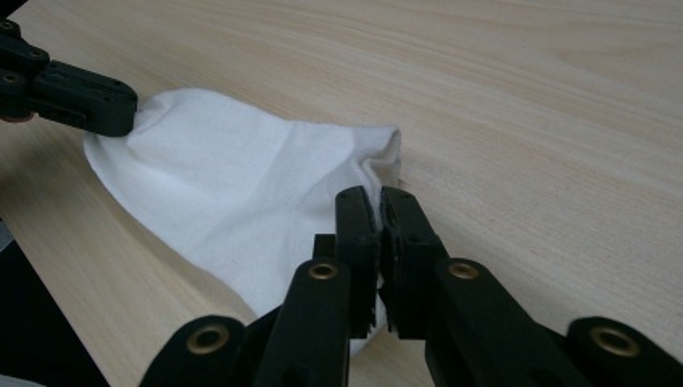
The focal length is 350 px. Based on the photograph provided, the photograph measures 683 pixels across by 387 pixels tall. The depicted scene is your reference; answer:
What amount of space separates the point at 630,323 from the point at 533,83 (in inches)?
4.23

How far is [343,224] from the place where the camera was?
0.083 meters

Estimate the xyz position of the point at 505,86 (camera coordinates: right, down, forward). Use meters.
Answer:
(0.079, -0.051, 0.168)

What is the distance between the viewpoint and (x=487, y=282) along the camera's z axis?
0.217ft

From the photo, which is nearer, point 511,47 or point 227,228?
point 227,228

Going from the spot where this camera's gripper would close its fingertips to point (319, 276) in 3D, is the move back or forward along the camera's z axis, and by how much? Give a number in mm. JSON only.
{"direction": "back", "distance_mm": 43}

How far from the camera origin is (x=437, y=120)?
0.554 feet

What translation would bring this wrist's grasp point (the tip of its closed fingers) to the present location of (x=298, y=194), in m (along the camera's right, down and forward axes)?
(-0.026, -0.006, 0.031)

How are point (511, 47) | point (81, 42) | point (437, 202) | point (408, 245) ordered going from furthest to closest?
point (81, 42) > point (511, 47) > point (437, 202) > point (408, 245)

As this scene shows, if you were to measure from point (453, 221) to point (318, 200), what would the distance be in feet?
0.187

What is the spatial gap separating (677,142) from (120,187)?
0.814ft

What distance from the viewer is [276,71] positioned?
0.706 ft

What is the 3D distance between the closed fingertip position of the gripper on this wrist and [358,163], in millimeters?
21

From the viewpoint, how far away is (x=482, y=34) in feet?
0.610

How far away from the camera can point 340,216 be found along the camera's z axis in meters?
0.086

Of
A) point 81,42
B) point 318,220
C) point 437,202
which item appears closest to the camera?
point 318,220

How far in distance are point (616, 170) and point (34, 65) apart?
0.259 metres

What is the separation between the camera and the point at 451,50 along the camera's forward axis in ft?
0.612

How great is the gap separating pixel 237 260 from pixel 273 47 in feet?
0.488

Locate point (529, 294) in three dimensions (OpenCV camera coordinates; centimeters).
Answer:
(6.8, 3.6, 12.5)

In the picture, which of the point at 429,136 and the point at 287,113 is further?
the point at 287,113

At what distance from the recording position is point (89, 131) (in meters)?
0.177

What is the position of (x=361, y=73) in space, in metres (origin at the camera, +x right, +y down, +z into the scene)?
(0.012, -0.067, 0.196)

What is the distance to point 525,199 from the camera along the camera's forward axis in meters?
0.141

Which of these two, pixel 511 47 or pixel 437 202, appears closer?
pixel 437 202

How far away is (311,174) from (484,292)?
93 millimetres

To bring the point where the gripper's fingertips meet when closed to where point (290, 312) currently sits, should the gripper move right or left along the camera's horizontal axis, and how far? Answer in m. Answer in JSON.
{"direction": "left", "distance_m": 0.017}
